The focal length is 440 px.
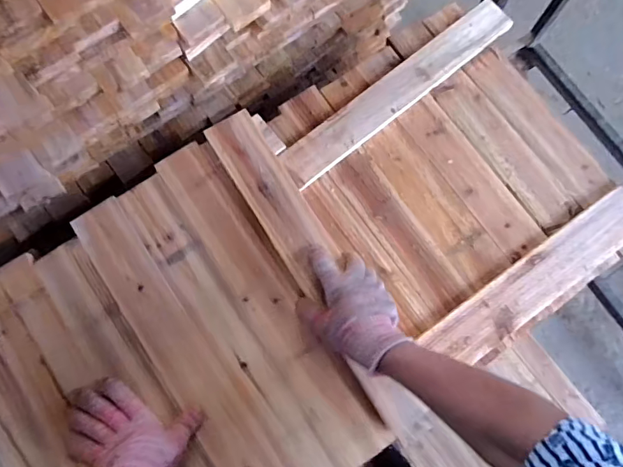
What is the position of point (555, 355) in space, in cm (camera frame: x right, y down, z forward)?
(92.3, 46.3, 166.3)

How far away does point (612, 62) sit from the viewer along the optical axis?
1935 millimetres

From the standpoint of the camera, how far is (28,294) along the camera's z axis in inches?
23.76

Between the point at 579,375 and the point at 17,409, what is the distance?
1796 millimetres

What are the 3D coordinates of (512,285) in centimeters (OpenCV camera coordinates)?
(29.3, 7.6, 64.0)

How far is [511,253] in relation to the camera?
0.666m

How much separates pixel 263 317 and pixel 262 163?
0.218 m

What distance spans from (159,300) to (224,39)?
40.4cm

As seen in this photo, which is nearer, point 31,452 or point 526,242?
point 31,452

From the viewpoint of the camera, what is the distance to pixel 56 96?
55.0 centimetres

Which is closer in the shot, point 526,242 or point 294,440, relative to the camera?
point 294,440

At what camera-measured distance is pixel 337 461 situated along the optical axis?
0.565 m

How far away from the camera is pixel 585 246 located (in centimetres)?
65.4

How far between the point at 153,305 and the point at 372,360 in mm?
313

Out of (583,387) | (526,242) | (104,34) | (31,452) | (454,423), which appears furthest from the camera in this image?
(583,387)

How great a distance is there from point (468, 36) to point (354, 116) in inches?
9.63

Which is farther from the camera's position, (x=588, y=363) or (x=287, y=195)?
(x=588, y=363)

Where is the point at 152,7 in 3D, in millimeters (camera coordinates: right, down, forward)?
(-188, -265, 512)

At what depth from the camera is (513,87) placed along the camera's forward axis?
721 mm

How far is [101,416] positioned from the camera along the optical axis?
55.9 centimetres

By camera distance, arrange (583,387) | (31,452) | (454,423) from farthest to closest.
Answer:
1. (583,387)
2. (31,452)
3. (454,423)

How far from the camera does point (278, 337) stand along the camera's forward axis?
598mm

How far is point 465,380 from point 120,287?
0.463 m
